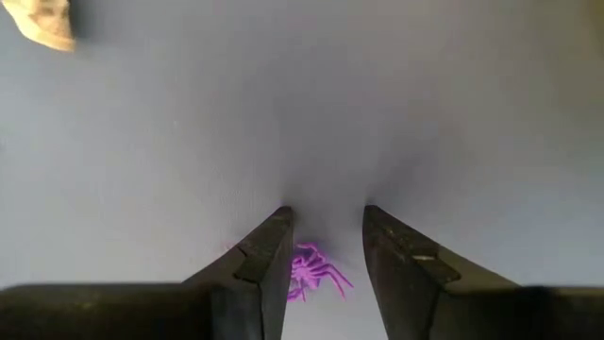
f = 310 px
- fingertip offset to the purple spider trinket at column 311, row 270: Left: 6 millimeters, down: 16 millimeters, back: 6 millimeters
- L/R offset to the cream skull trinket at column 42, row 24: Left: 75 millimeters
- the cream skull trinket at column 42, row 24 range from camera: 76 millimeters
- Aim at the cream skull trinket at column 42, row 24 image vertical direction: Up
